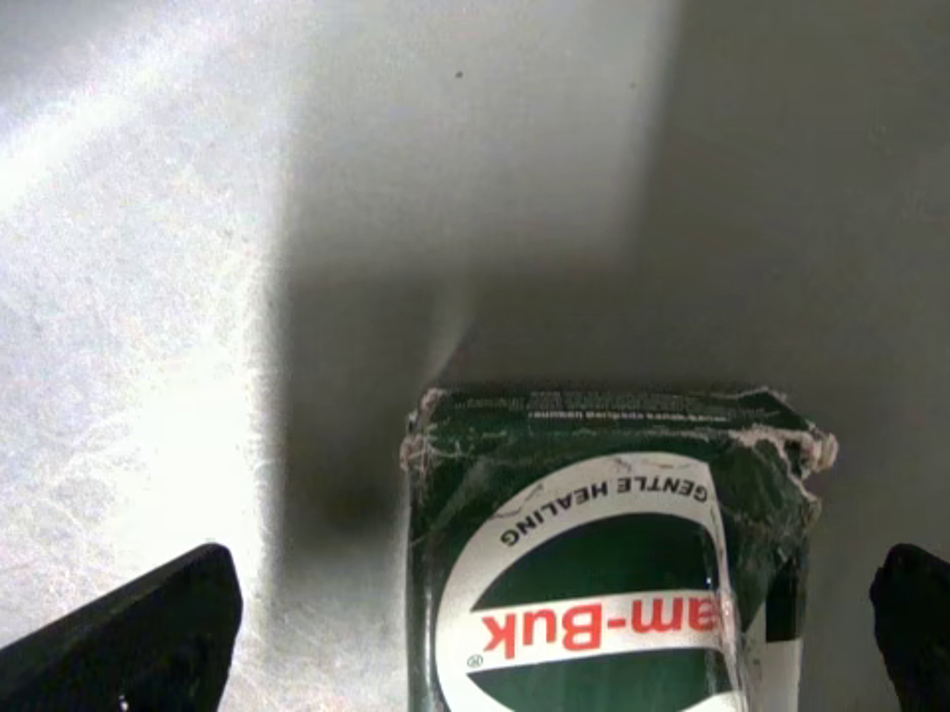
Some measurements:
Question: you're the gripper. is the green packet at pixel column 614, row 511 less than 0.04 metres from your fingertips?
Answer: yes

